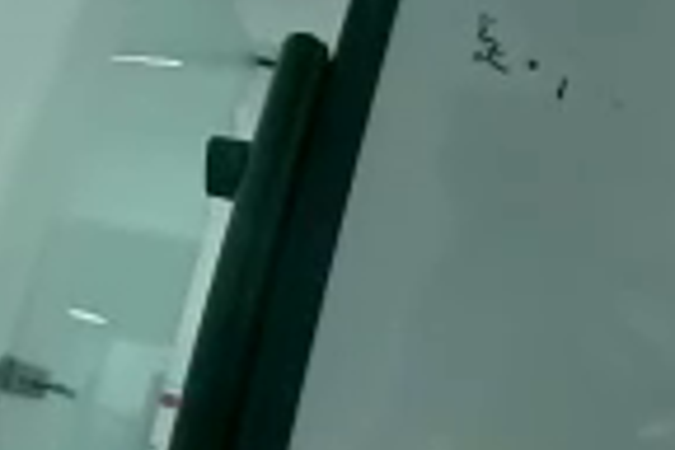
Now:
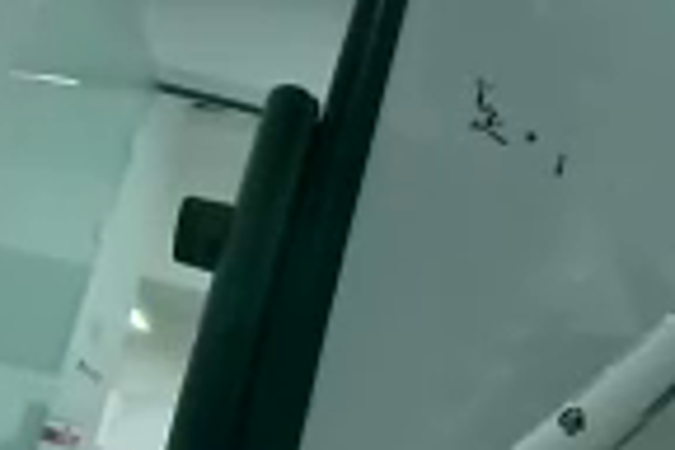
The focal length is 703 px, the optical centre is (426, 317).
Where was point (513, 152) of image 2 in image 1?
[515, 80]
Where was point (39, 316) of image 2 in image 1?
[155, 289]
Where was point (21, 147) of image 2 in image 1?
[127, 128]
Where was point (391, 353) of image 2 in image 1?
[397, 268]
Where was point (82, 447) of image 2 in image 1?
hidden
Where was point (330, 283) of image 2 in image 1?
[340, 206]
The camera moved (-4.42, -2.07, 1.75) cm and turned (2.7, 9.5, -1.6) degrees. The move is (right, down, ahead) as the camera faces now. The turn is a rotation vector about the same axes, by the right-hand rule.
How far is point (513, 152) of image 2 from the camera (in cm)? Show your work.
In image 1: (515, 80)
Lens distortion: too large to triangulate
Estimated depth ≈ 29.0 cm
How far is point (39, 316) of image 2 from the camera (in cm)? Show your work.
In image 1: (155, 289)
Lens distortion: too large to triangulate
Estimated depth ≈ 197.3 cm
